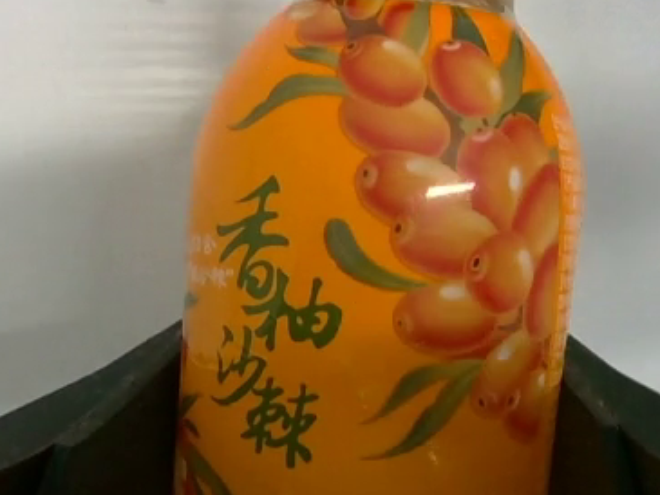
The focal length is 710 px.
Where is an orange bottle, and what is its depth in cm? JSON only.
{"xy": [377, 298], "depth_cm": 9.3}
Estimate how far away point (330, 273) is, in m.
0.09
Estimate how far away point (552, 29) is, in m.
0.21
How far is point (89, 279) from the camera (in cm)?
17.6
